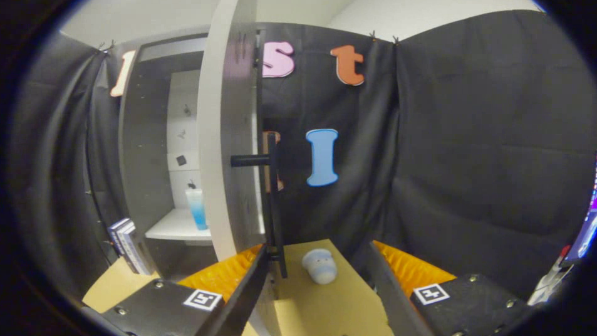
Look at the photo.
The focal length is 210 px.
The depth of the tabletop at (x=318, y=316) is 48.2 centimetres.
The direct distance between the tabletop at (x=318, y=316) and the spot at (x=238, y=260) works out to 59.7 centimetres.
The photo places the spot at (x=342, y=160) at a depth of 107.9 centimetres.
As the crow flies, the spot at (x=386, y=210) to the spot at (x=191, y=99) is 126.1 centimetres.
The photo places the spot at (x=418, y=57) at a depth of 86.6 centimetres.
